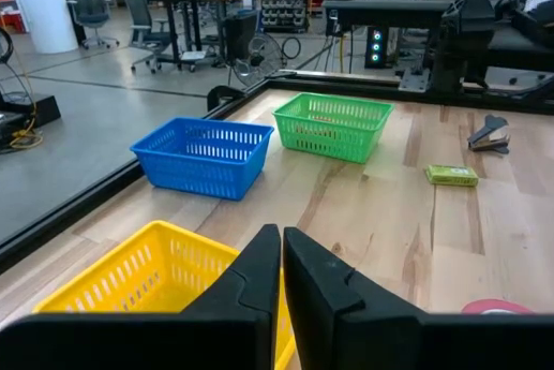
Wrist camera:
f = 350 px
Is the horizontal gap from the small green box at pixel (458, 176) to the left edge bigger than half the image width?
yes
To move the yellow tray at pixel (153, 274) farther from the middle of the picture, which way would it have to go, left or right?
left
If the camera turned away from the small green box at pixel (458, 176) by mistake, from which edge of the view would the small green box at pixel (458, 176) leave, left or right?
right
